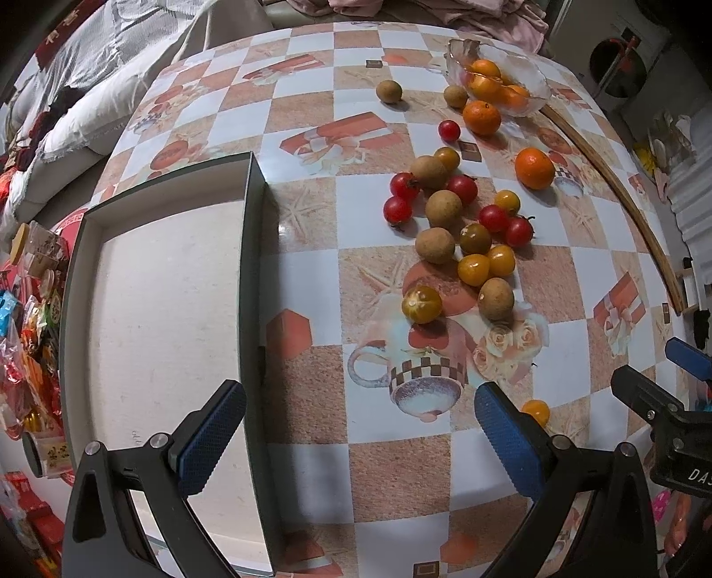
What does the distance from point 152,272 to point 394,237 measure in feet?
0.634

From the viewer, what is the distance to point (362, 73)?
0.228 m

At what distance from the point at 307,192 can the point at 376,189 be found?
0.051 meters

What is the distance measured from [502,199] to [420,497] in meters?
0.216

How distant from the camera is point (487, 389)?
3.75 inches

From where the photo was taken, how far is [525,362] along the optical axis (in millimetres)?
162

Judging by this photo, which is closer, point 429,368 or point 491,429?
point 491,429

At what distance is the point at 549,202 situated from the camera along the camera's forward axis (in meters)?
0.191

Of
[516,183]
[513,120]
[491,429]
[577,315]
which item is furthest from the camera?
[513,120]

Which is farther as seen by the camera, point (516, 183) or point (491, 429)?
point (516, 183)

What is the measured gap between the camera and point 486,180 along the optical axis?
7.63 inches

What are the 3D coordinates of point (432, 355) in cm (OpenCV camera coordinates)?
(4.6, 3.2, 16.5)

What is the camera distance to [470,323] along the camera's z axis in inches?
6.64

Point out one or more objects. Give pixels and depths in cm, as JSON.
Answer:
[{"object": "empty dark-rimmed tray", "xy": [249, 276], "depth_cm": 15.4}]

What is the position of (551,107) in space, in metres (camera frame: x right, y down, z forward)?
(0.260, -0.265, 0.227)

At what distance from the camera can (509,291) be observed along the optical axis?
150 millimetres

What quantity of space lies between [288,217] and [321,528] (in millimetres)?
221

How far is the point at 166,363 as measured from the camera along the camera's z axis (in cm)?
15.9
